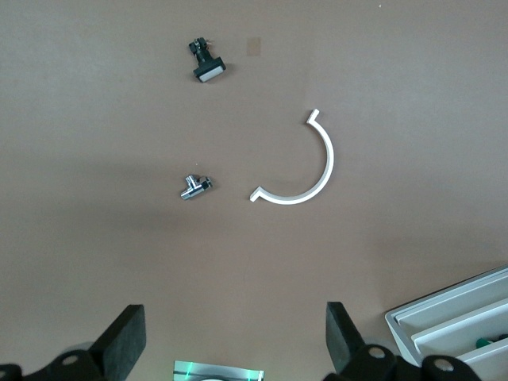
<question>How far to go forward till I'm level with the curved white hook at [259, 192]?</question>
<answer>39 cm.</answer>
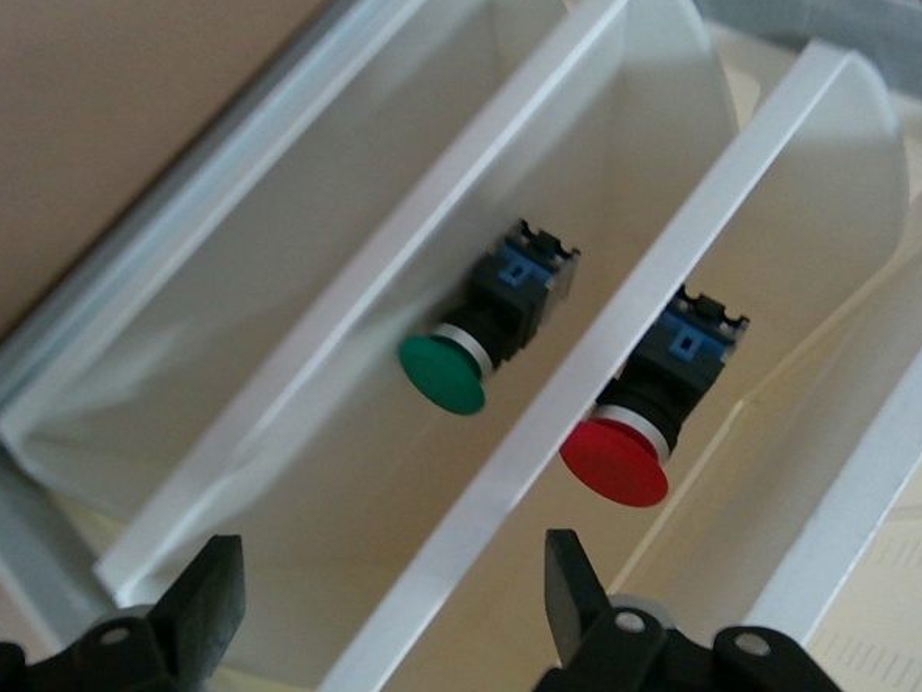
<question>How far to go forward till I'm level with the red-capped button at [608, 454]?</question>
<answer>3 cm.</answer>
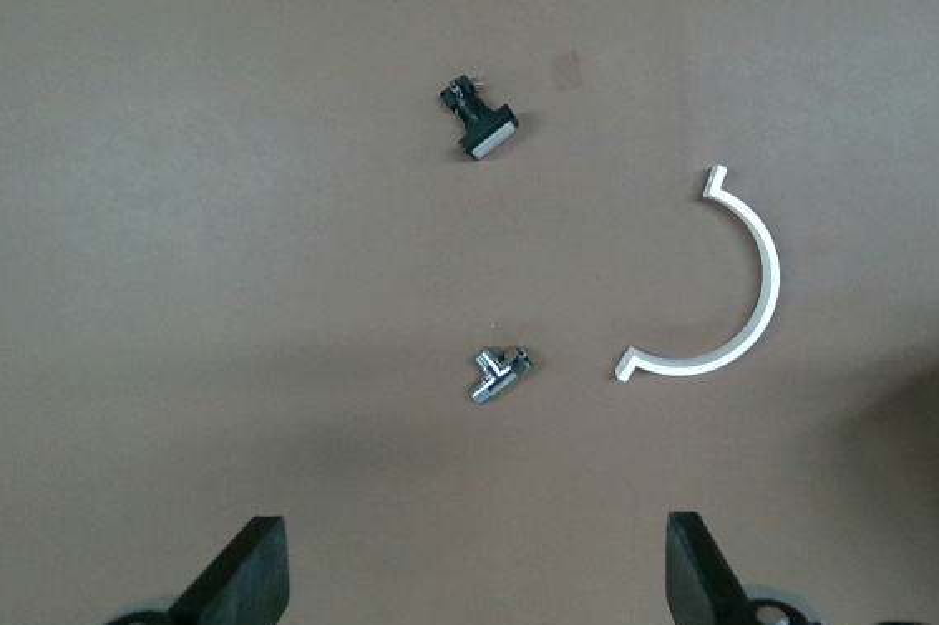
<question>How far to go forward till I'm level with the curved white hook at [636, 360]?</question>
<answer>37 cm.</answer>
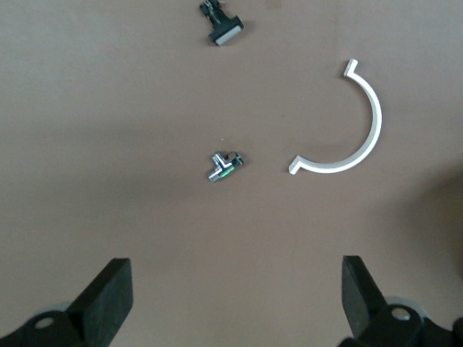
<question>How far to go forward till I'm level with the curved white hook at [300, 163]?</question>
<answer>38 cm.</answer>
